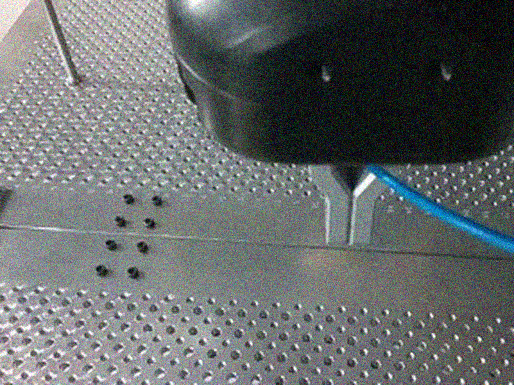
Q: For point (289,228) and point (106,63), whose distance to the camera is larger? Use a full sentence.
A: Between point (289,228) and point (106,63), the object deeper in the scene is point (106,63).
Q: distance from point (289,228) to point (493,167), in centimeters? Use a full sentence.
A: The vector from point (289,228) to point (493,167) has a length of 24.7 centimetres.
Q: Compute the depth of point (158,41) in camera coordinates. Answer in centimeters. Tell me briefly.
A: The z-distance from the camera to point (158,41) is 78.7 centimetres.
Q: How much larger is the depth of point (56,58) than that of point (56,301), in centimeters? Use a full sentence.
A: The distance from the camera to point (56,58) exceeds that to point (56,301) by 25.5 centimetres.
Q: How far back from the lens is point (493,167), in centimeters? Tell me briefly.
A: By my estimate, point (493,167) is 59.7 centimetres from the camera.
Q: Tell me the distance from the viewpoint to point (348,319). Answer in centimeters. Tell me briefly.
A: Looking through the camera, point (348,319) is about 48.3 centimetres away.
